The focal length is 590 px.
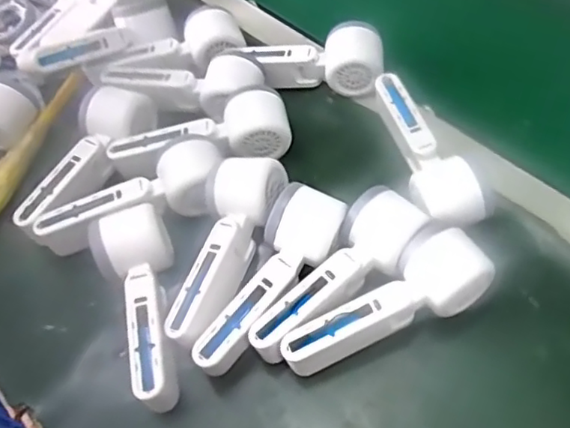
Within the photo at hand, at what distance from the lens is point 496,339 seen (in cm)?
43.5

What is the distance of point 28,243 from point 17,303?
5.7 cm

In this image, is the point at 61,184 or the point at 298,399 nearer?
the point at 298,399

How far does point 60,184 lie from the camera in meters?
0.535

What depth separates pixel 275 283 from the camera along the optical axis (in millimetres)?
445

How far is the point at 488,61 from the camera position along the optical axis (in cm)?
101.2

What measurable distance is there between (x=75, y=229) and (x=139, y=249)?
0.069m

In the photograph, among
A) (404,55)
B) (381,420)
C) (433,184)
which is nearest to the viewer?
(381,420)

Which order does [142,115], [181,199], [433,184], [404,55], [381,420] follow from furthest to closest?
[404,55] > [142,115] > [181,199] > [433,184] > [381,420]

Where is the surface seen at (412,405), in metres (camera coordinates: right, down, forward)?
(0.092, 0.137, 0.416)

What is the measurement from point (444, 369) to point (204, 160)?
27.4 cm

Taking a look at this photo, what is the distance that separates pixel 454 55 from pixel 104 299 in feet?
2.466

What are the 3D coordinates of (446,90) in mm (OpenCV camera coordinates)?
(288, -221, 1035)

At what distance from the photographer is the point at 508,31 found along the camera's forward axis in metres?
0.980

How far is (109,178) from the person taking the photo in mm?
570

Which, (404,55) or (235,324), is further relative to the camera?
(404,55)

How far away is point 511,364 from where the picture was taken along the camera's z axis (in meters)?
0.422

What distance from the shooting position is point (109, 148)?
555 mm

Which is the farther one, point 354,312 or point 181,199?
point 181,199

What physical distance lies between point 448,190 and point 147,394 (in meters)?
0.272

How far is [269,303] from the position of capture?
439 mm

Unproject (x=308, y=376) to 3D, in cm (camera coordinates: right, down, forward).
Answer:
(1.8, 12.3, 44.3)

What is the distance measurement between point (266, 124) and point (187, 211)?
0.105 metres
